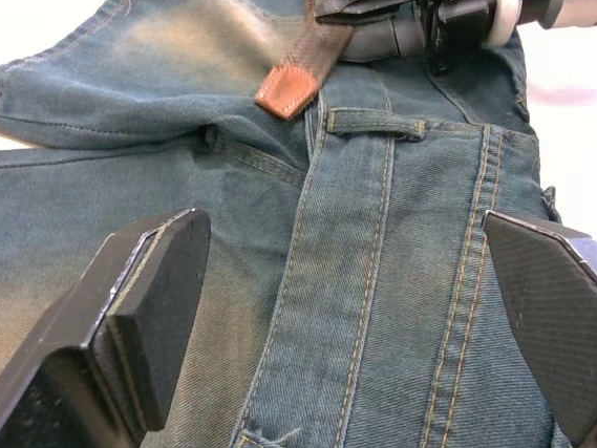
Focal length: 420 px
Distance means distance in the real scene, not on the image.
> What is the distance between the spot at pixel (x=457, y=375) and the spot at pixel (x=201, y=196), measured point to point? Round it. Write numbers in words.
six inches
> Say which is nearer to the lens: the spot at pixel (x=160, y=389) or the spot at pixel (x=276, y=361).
the spot at pixel (x=160, y=389)
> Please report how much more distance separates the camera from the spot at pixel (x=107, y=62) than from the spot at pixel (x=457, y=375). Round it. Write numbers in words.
four inches
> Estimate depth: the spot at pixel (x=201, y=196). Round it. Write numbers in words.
nine inches
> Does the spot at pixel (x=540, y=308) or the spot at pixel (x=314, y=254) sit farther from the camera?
the spot at pixel (x=314, y=254)
